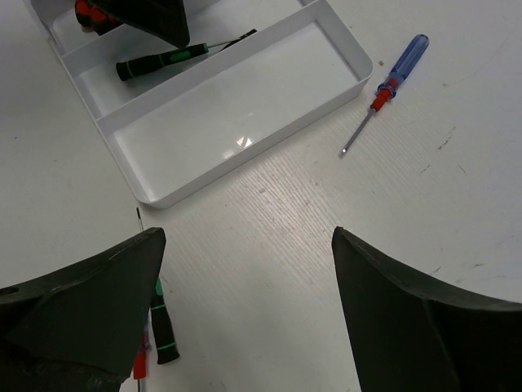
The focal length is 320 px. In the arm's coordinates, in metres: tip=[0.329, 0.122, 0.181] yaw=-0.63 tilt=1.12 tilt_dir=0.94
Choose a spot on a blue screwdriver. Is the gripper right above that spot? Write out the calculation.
Blue screwdriver: pixel (387, 91)
Spot straight below the gripper: (252, 257)
Error right in the picture ~ 0.138 m
Error up in the picture ~ 0.170 m
Picture right, in the arm's axes = (cos(yaw), sin(yaw)) = (cos(-0.63), sin(-0.63)) = (0.808, -0.589)
Picture up, in the arm's axes = (-sin(yaw), cos(yaw)) = (0.589, 0.808)
Move = error right * picture right + error up * picture up = 0.138 * (0.808, -0.589) + 0.170 * (0.589, 0.808) = (0.212, 0.056) m
Goal = tip + move = (0.329, 0.122) + (0.212, 0.056) = (0.541, 0.178) m
Length of the move = sqrt(0.212**2 + 0.056**2) = 0.219 m
Lined up (within 0.02 m)? 0.219 >= 0.02, so no
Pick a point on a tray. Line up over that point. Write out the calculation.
Tray: pixel (182, 124)
Spot straight below the gripper: (252, 257)
Error right in the picture ~ -0.077 m
Error up in the picture ~ 0.137 m
Picture right, in the arm's axes = (cos(yaw), sin(yaw)) = (cos(-0.63), sin(-0.63)) = (0.808, -0.589)
Picture up, in the arm's axes = (-sin(yaw), cos(yaw)) = (0.589, 0.808)
Move = error right * picture right + error up * picture up = -0.077 * (0.808, -0.589) + 0.137 * (0.589, 0.808) = (0.018, 0.156) m
Goal = tip + move = (0.329, 0.122) + (0.018, 0.156) = (0.347, 0.278) m
Length of the move = sqrt(0.018**2 + 0.156**2) = 0.157 m
Lined up before the move (within 0.02 m)? 0.157 >= 0.02, so no
